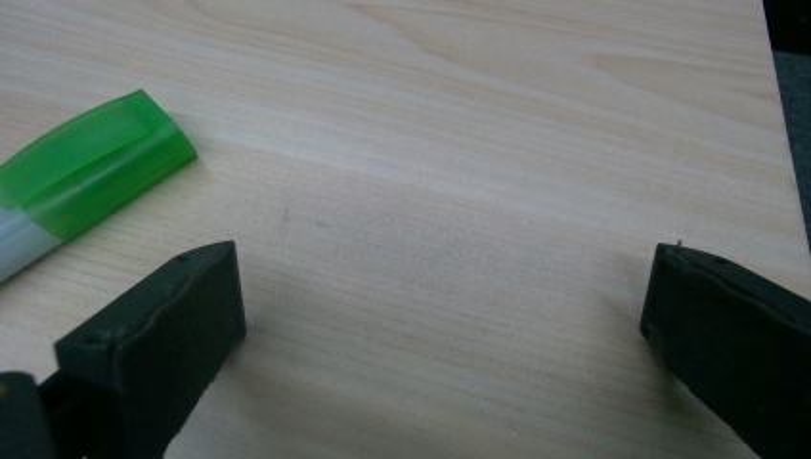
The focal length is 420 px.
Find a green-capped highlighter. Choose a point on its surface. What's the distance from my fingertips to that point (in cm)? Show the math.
Where the fingertips would meet: at (437, 253), depth: about 11.2 cm
Green-capped highlighter: at (90, 165), depth: about 10.3 cm
Ahead = object depth - fingertip depth = 10.3 - 11.2 = -0.9 cm
Right of the fingertips: about -8.8 cm
Down from the fingertips: about -2.3 cm
Straight-line distance = sqrt(ahead^2 + right^2 + down^2) = sqrt((-0.9)^2 + (-8.8)^2 + (-2.3)^2) = 9.1 cm
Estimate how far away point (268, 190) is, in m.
0.116
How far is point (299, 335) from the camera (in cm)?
9.8
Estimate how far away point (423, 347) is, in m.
0.097
